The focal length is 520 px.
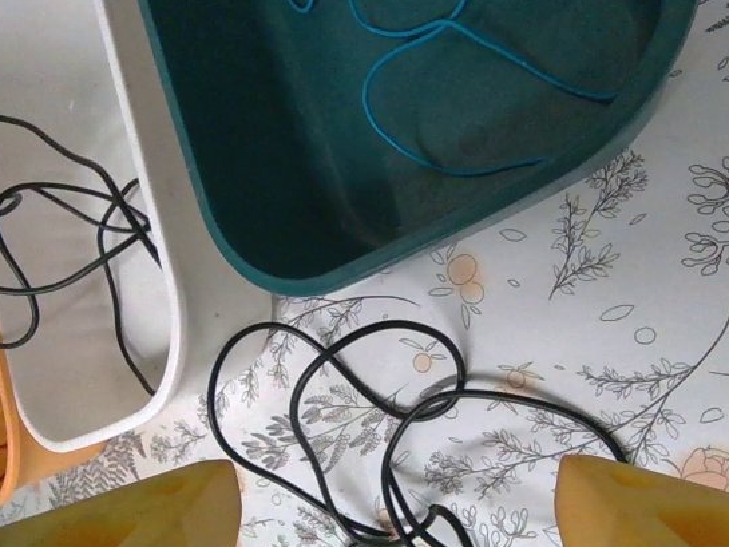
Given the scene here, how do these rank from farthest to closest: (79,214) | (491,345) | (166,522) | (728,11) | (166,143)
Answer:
1. (79,214)
2. (166,143)
3. (491,345)
4. (728,11)
5. (166,522)

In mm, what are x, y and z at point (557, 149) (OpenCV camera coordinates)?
(66, -43, 176)

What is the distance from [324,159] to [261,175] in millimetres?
33

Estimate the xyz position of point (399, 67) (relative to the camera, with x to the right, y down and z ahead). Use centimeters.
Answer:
(1.4, -8.3, 21.1)

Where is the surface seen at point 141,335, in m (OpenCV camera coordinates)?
(-0.138, 0.038, 0.328)

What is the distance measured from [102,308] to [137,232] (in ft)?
0.194

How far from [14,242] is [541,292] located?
0.984ft

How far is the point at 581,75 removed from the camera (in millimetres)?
170

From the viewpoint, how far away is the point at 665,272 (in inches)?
6.31

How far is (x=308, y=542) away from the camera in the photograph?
0.255 meters

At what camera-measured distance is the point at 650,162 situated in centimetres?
16.2

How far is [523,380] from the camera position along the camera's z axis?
189 mm

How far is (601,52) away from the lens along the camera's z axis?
166 millimetres

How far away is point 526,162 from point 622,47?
4.6cm

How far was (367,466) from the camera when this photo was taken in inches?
9.14

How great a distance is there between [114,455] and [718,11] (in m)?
0.399

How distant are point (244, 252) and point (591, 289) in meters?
0.119

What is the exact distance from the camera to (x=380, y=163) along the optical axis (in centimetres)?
21.7

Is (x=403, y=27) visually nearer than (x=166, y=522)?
No

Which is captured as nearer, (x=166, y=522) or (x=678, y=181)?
(x=166, y=522)

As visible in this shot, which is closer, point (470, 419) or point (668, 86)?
point (668, 86)

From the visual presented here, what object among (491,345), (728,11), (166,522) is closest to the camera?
(166,522)

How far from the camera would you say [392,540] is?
8.70 inches
